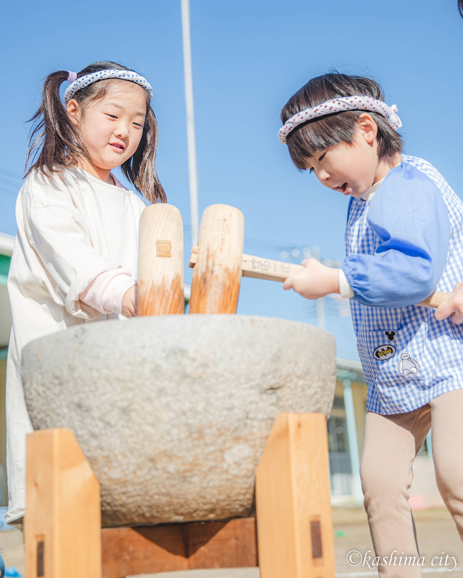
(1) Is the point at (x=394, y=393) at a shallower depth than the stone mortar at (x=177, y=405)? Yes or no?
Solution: No.
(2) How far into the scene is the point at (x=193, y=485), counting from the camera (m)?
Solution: 1.496 metres.
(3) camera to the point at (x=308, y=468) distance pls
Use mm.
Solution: 1497 millimetres.
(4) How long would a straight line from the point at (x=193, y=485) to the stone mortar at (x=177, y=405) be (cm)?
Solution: 15.3 centimetres.
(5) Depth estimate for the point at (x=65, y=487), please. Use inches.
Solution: 56.9 inches.
